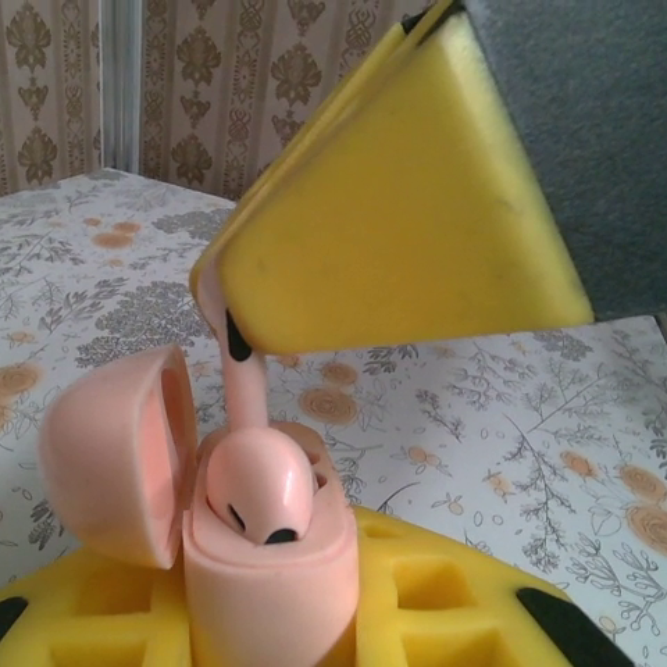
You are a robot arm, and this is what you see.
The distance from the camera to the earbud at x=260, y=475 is 0.059 m.
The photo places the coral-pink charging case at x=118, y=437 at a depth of 0.055 m.
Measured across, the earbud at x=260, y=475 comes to 0.013 m.
